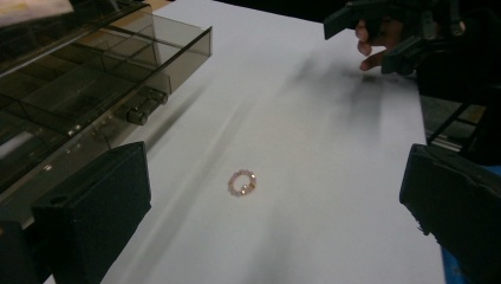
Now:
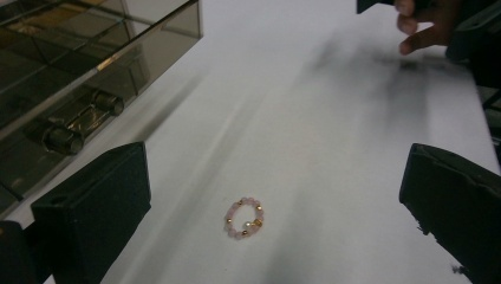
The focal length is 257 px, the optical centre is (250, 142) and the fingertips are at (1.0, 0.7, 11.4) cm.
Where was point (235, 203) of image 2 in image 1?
[235, 173]
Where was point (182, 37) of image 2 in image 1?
[198, 55]
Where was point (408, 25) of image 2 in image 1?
[364, 48]
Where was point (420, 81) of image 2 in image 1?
[377, 91]
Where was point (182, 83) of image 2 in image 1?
[191, 90]
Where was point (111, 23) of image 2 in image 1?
[143, 44]
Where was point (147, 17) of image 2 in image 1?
[168, 40]
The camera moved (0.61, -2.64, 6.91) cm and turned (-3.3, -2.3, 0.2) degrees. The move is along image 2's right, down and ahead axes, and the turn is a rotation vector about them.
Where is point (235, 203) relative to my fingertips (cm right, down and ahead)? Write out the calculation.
Match in image 1: (235, 173)
Lens distortion: small
With the camera's turn undone = (235, 173) rotated by (3.3, 2.3, -0.2) degrees = (245, 158)
Shift in y = 158 - 203 = -45 px
Pixels from centre = 158 - 142 = 16 px
Depth = (focal length * move down - pixels from centre * move ahead) / shift = (257 * (-2.64) - 16 * 6.91) / (-45) = (-678.48 - 110.56) / (-45) = -789.04 / (-45) = 17.5 cm
Right of the camera = (x - centre x) * depth / focal length = (235 - 250) * 17.5 / 257 = -1.0 cm
Down from the camera = (y - centre y) * depth / focal length = (203 - 142) * 17.5 / 257 = 4.2 cm
From the fingertips = (right, down, depth) - fingertips = (-1.0, 4.2, 17.5) - (1.0, 0.7, 11.4) = (-2.0, 3.5, 6.1) cm
Between the fingers? no
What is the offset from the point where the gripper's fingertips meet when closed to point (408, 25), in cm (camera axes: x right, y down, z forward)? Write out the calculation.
Match in image 1: (364, 48)
Lens distortion: small
With the camera's turn undone = (364, 48) rotated by (3.3, 2.3, -0.2) degrees = (379, 28)
Shift in x = 379 - 408 = -29 px
Pixels from centre = 379 - 250 = 129 px
Depth = (focal length * move right - pixels from centre * move ahead) / shift = (257 * 0.61 - 129 * 6.91) / (-29) = (156.77 - 891.39) / (-29) = -734.62 / (-29) = 25.3 cm
Right of the camera: about 15.7 cm
Down from the camera: about -11.6 cm
From the fingertips = (right, down, depth) - fingertips = (15.7, -11.6, 25.3) - (1.0, 0.7, 11.4) = (14.7, -12.3, 13.9) cm
Between the fingers? no
